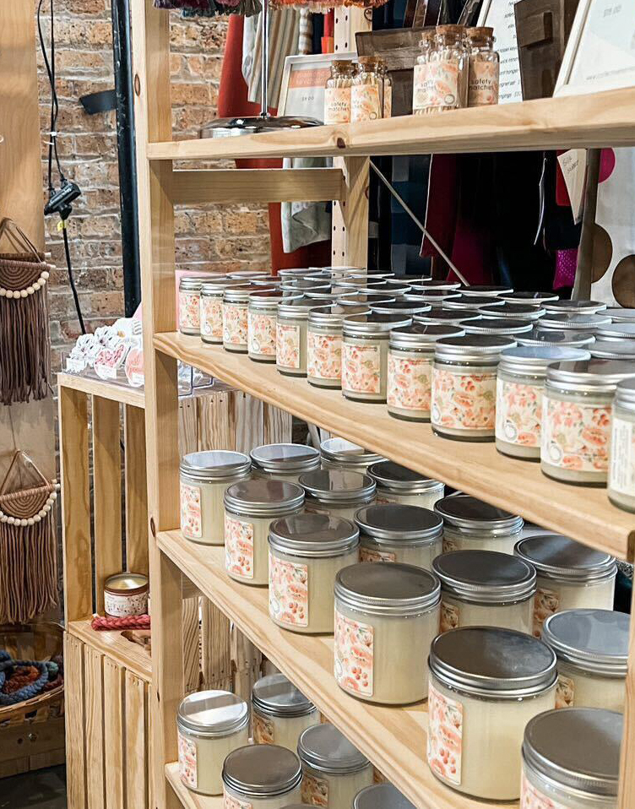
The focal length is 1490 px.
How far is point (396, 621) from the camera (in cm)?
115.2
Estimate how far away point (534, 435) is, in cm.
99.4
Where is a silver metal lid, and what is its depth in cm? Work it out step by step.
Pixel: (492, 662)
Endpoints: (430, 654), (555, 670)
Size in pixels = √((555 - 430)² + (670 - 654)²) = 126 px
True size ≈ 9.0 cm
Depth = focal length × true size / size in pixels = 1490 × 9.0 / 126 = 106.4 cm
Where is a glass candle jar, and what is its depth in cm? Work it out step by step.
Pixel: (485, 706)
Endpoints: (469, 794), (498, 628)
Size in pixels = √((498 - 469)² + (794 - 628)²) = 169 px
True size ≈ 11.8 cm
Depth = focal length × true size / size in pixels = 1490 × 11.8 / 169 = 104.0 cm
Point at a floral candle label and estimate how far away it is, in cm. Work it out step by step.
Pixel: (445, 735)
Endpoints: (431, 682), (450, 783)
Size in pixels = √((450 - 431)² + (783 - 682)²) = 103 px
True size ≈ 7.2 cm
Depth = focal length × true size / size in pixels = 1490 × 7.2 / 103 = 104.2 cm
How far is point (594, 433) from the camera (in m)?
0.938
